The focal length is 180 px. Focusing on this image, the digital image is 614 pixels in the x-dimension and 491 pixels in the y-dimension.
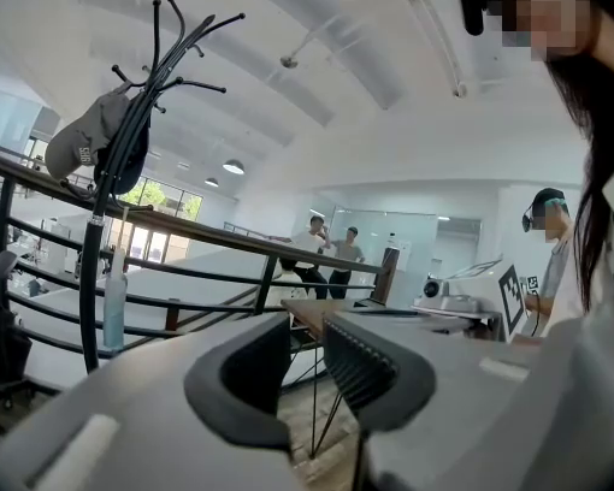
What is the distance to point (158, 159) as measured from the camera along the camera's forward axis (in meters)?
4.65

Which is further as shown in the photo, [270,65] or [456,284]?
[270,65]

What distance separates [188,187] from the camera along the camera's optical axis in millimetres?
5593

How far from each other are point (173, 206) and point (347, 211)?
19.460 ft

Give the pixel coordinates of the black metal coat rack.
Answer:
[94,271]

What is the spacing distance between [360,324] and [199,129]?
19.276 feet

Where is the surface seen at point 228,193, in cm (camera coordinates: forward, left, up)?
(600.2, 283.9, 184.2)

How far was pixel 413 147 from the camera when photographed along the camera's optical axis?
7.903ft

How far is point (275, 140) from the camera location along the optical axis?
4.32 metres

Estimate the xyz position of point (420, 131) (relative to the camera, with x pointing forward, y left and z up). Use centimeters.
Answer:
(229.4, -184.7, 176.4)

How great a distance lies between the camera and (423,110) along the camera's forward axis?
2.20 meters

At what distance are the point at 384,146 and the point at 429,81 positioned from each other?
128.6 centimetres

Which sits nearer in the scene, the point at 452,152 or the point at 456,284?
the point at 456,284

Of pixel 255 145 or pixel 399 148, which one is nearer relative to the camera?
pixel 399 148

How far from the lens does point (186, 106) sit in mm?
3146

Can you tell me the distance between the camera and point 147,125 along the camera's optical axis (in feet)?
1.21

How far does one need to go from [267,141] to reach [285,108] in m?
1.32

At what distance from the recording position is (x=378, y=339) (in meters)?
0.07
